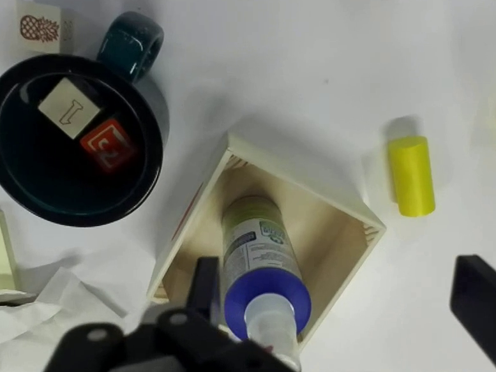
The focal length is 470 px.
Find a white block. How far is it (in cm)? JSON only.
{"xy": [69, 107], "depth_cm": 31.1}
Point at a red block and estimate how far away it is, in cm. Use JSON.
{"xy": [108, 144], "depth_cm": 32.4}
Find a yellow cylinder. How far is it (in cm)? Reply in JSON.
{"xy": [411, 177], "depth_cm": 37.3}
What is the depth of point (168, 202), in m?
0.394
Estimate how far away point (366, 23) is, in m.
0.349
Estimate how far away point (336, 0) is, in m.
0.342
